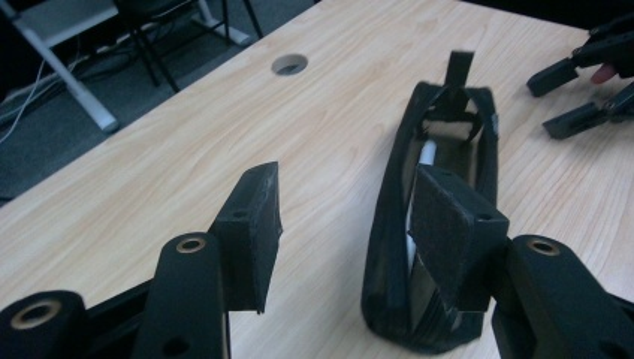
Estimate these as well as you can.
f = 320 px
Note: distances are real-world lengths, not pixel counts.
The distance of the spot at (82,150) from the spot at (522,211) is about 153.9 centimeters.
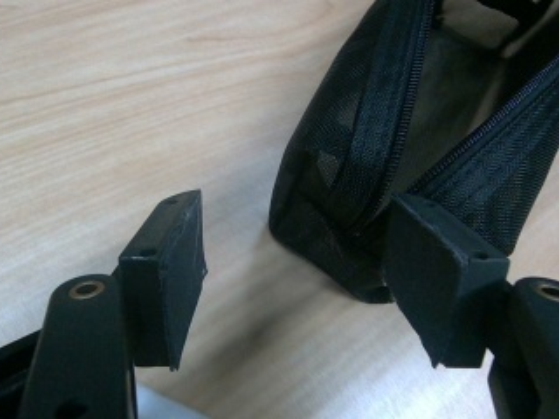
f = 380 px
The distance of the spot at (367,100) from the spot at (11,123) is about 14.4 centimeters.
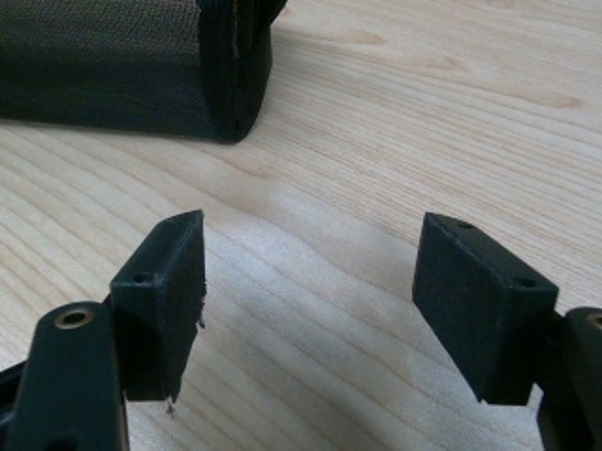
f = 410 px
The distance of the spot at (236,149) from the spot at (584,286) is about 12.0 centimeters.
